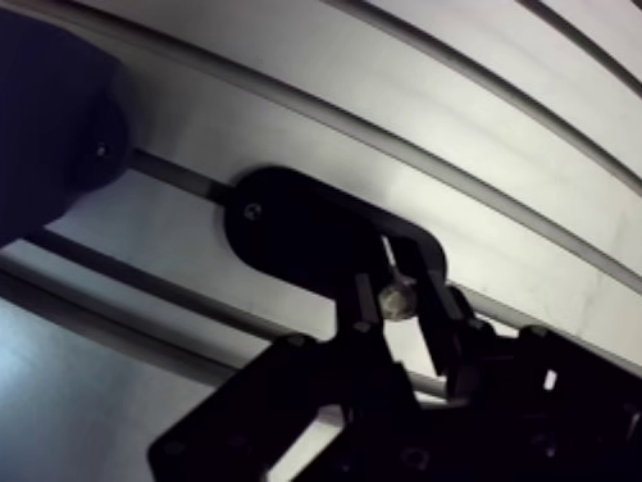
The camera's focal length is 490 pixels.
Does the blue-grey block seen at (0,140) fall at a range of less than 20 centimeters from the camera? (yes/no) Yes.
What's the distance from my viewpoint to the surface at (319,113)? About 21.2 centimeters.
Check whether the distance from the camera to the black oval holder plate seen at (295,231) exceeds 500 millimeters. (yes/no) No.
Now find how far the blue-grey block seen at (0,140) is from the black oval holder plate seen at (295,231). About 12.1 centimeters.
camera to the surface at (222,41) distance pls About 19.4 centimeters.
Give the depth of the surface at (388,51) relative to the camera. About 20.5 centimeters.
